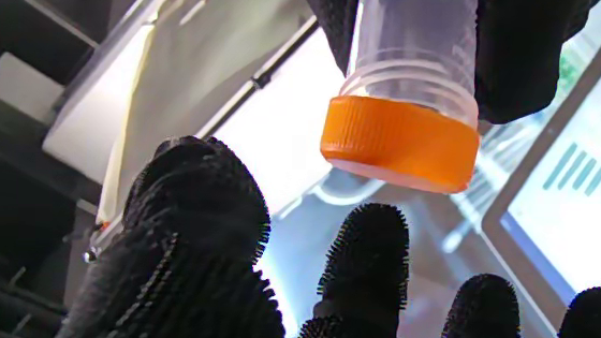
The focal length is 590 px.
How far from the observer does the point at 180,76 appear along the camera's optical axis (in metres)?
1.953

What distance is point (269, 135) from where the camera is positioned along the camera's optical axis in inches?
55.32

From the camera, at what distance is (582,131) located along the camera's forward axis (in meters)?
0.820

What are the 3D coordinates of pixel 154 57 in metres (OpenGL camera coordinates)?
(-0.503, 0.389, -2.339)

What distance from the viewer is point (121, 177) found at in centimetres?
177.3

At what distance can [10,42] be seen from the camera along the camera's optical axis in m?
4.303

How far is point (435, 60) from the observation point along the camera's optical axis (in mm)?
126

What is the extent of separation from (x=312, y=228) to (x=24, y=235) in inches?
122.17

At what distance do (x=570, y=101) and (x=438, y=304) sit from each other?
0.377 metres

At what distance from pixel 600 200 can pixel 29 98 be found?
3.696m

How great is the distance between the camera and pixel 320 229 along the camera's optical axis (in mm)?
1086

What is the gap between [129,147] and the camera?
190.1 centimetres

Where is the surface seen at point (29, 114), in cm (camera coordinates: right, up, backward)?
(-151.2, 28.7, -383.0)

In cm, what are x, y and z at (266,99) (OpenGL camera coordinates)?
(-7.1, 16.4, -150.3)

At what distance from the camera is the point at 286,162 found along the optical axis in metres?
1.292

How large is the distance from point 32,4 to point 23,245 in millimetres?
1502
